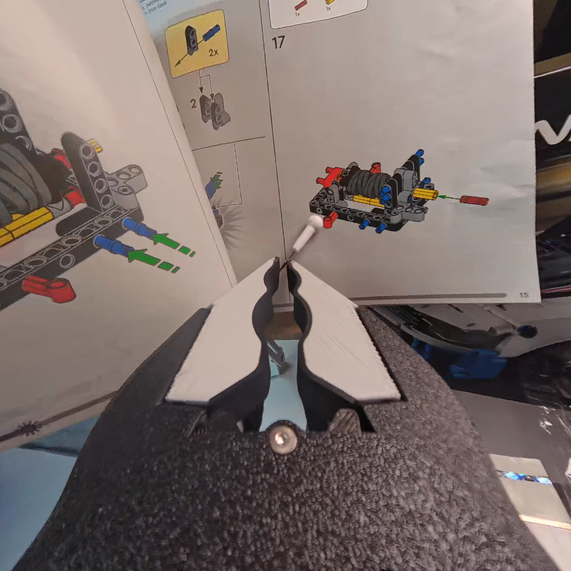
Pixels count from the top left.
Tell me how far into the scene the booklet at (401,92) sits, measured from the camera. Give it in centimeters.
~12.2 centimeters
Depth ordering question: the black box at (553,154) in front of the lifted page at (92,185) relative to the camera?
no
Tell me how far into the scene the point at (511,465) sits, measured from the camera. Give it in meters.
~0.187 meters
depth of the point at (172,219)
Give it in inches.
~4.9 inches
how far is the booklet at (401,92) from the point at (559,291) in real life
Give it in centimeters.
~17.0 centimeters
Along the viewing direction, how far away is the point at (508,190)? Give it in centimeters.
~11.1 centimeters
